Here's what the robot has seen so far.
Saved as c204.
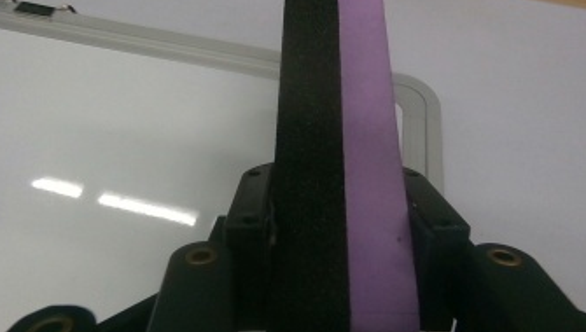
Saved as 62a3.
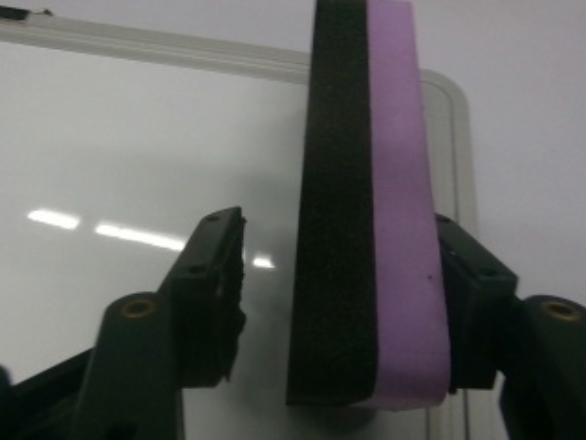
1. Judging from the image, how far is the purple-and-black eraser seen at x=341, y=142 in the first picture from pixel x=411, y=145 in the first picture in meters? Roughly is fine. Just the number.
0.08
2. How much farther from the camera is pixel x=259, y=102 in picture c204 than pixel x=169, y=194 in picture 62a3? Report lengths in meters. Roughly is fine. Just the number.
0.03
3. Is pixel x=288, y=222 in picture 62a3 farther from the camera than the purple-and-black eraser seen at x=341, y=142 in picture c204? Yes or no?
Yes
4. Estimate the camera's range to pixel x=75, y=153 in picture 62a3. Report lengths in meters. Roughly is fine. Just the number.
0.14
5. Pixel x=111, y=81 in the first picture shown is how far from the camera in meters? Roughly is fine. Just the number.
0.17
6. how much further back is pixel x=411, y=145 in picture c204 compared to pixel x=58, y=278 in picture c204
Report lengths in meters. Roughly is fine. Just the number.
0.04
